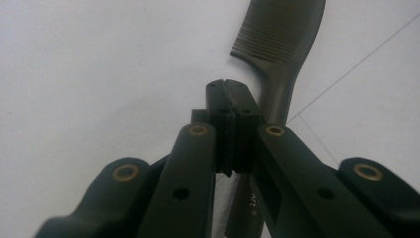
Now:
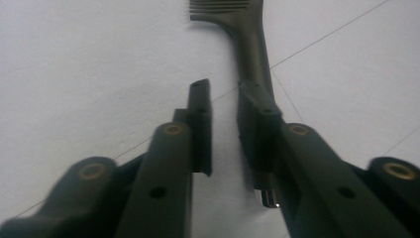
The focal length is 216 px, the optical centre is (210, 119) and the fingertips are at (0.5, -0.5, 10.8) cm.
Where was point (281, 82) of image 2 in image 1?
[311, 127]
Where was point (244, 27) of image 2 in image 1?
[274, 77]
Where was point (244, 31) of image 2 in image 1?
[274, 81]
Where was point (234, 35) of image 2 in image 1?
[265, 82]
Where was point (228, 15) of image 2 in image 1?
[265, 63]
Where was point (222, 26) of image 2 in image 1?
[258, 70]
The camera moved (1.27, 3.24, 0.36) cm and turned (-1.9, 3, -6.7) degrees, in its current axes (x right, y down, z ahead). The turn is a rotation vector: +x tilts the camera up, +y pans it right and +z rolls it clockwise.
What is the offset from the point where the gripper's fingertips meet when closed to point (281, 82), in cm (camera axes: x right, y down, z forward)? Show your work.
Same point in image 1: (311, 127)
Lens distortion: small
Without the rotation = (311, 127) rotated by (1.9, -3, 6.7) degrees = (296, 131)
Shift in y = 131 - 82 = 49 px
Pixels from centre = 131 - 119 = 12 px
Depth = (focal length * move down - pixels from centre * move ahead) / shift = (216 * 3.24 - 12 * 0.36) / 49 = (699.84 - 4.32) / 49 = 695.52 / 49 = 14.2 cm
Right of the camera = (x - centre x) * depth / focal length = (281 - 210) * 14.2 / 216 = 4.7 cm
Down from the camera = (y - centre y) * depth / focal length = (82 - 119) * 14.2 / 216 = -2.4 cm
Offset = (right, down, depth) - fingertips = (4.7, -2.4, 14.2) - (0.5, -0.5, 10.8) = (4.2, -1.9, 3.4) cm
Between the fingers? no
